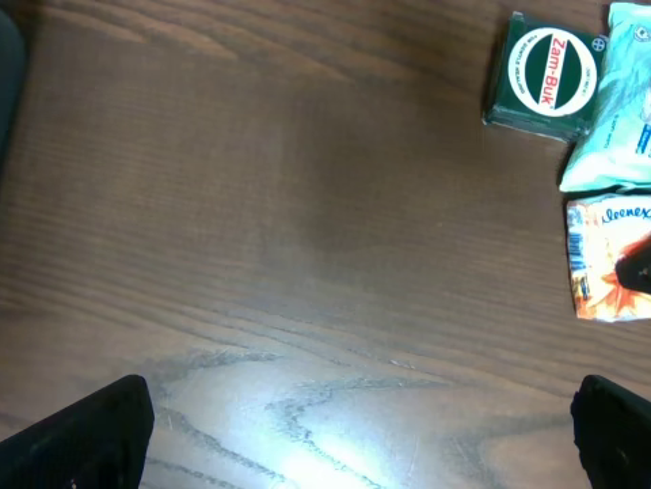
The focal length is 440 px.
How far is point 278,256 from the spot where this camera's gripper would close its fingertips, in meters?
0.194

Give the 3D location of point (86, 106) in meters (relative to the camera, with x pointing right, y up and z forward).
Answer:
(-0.155, 0.089, 0.297)

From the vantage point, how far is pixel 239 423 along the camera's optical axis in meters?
0.278

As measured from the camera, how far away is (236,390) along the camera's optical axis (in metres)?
0.279

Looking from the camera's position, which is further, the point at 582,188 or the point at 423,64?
the point at 423,64

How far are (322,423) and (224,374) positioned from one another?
0.068 metres

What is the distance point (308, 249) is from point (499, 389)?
15.0cm

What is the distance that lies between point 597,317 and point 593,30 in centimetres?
19.3

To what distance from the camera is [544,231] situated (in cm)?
27.6

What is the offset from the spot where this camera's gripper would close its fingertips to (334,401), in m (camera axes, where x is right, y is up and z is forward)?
(-0.001, -0.064, 0.181)

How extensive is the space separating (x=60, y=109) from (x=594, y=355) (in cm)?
38.0

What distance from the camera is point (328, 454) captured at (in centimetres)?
27.3

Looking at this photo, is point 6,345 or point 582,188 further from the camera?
point 6,345

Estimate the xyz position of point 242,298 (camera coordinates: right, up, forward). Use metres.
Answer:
(-0.052, -0.034, 0.283)

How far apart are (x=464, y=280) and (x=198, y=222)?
17.4 centimetres

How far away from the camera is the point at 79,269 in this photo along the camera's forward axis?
289mm

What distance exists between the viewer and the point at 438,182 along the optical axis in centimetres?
28.2

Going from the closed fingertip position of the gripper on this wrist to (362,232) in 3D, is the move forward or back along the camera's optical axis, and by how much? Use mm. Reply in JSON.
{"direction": "forward", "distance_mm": 187}

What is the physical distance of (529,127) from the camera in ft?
0.888

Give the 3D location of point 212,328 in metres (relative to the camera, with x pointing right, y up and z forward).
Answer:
(-0.071, -0.052, 0.283)

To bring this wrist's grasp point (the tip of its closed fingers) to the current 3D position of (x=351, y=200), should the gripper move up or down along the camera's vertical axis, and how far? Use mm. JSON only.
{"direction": "up", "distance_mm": 62}

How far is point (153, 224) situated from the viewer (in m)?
0.289

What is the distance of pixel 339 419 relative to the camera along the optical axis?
0.275 m

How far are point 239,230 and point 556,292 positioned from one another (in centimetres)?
20.8

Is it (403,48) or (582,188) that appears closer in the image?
(582,188)
